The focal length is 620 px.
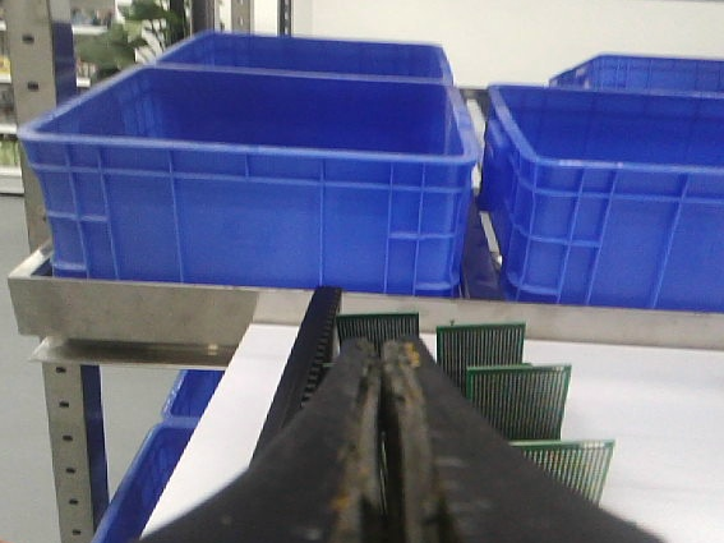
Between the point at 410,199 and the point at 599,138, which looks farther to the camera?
the point at 599,138

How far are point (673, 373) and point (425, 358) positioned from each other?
1.751 feet

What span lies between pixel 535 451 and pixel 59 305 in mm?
513

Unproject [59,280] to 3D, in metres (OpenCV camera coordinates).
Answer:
(-0.294, 0.008, 0.624)

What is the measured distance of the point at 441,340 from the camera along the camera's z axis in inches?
16.91

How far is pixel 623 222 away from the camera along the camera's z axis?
579mm

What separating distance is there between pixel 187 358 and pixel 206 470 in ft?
0.830

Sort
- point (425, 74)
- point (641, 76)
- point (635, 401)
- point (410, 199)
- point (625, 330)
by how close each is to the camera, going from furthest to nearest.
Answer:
point (641, 76)
point (425, 74)
point (625, 330)
point (410, 199)
point (635, 401)

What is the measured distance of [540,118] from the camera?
836 millimetres

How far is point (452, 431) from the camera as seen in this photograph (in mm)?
87

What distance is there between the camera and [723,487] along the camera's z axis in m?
0.427

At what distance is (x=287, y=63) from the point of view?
113.6cm

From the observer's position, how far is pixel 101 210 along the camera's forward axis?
59.8cm

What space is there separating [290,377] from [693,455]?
0.307m

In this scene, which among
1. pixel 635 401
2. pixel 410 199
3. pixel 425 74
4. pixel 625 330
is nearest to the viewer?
pixel 635 401

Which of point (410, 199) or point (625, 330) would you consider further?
point (625, 330)

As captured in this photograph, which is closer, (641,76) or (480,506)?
(480,506)

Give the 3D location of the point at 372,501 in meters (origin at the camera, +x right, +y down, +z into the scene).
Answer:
(0.001, 0.030, 0.083)

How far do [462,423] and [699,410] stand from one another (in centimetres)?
50.6

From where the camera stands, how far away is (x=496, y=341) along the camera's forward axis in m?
0.428

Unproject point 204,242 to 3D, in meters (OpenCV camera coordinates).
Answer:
(-0.152, -0.029, 0.611)

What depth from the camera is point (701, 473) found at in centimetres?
43.9

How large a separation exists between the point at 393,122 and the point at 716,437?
1.787ft
